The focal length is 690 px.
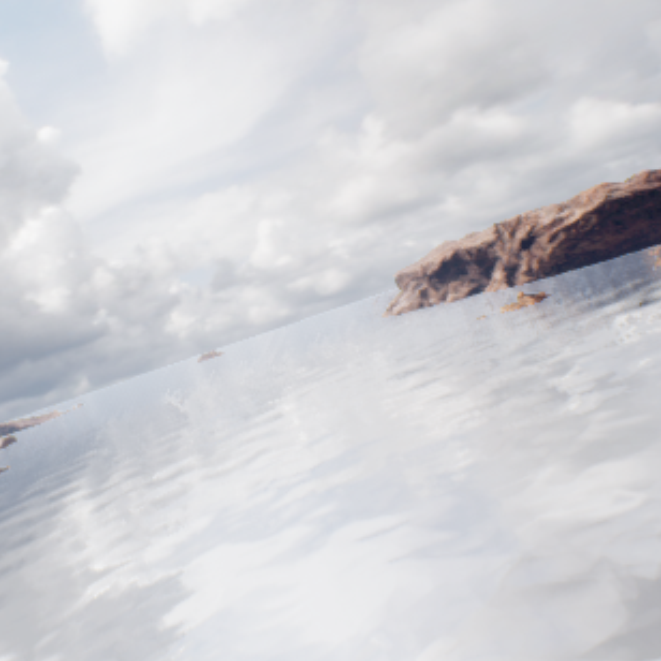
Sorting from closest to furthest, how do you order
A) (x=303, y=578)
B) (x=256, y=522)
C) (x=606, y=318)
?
(x=303, y=578), (x=256, y=522), (x=606, y=318)

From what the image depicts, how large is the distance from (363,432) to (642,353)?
23.5 meters

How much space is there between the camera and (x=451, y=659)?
26013 millimetres

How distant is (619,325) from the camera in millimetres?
78895

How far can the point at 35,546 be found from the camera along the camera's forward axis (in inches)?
2380

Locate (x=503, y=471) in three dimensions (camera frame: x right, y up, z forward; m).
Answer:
(9.20, -7.81, 43.73)

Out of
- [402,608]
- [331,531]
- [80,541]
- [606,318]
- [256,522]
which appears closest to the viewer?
[402,608]

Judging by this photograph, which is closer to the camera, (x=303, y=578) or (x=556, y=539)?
(x=556, y=539)

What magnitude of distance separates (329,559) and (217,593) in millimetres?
6117

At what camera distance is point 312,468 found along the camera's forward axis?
2279 inches

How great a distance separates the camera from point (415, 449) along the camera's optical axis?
5423 centimetres

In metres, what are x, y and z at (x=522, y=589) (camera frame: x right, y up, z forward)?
(6.72, -9.57, 29.54)

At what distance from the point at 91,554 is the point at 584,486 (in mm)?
34832

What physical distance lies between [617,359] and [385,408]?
838 inches

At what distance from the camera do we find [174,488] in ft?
219

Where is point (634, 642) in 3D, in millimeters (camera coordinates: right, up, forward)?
(8632, -9188, 24434)

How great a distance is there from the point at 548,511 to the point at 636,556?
6529 millimetres

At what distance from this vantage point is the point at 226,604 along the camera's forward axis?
118ft

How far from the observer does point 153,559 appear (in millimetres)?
46596

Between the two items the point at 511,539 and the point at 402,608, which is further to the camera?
the point at 511,539

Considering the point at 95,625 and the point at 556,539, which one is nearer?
the point at 556,539

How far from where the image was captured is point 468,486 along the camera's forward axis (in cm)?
4285

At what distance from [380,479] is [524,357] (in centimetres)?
3330
